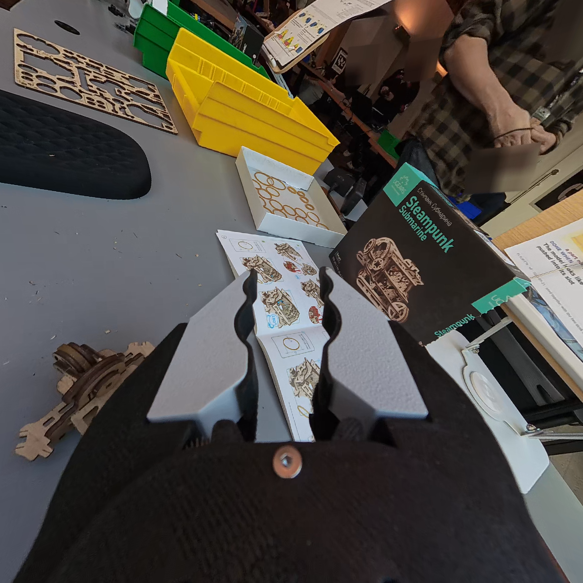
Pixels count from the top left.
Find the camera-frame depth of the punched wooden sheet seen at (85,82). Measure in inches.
approximately 14.3 inches
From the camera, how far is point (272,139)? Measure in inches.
approximately 18.1 inches
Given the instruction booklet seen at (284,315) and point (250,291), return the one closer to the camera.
point (250,291)
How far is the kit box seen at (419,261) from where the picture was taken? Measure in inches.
approximately 10.8 inches
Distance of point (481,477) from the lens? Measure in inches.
approximately 2.0 inches
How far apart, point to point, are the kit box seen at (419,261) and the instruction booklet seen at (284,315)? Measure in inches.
approximately 6.4 inches
